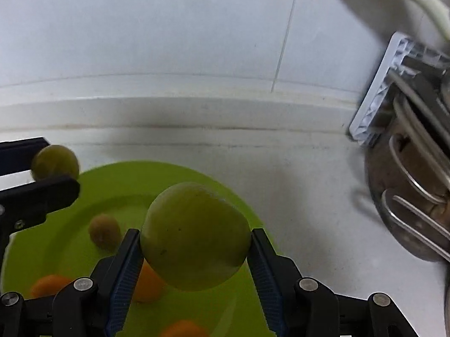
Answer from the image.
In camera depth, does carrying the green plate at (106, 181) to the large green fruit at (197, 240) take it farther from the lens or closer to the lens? Closer.
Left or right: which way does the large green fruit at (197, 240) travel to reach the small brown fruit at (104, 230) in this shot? Left.
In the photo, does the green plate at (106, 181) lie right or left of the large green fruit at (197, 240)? Left.
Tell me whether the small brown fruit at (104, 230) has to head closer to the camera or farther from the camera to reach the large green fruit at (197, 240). Closer.
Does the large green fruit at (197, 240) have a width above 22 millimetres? Yep.
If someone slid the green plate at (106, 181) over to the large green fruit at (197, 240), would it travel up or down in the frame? Down.
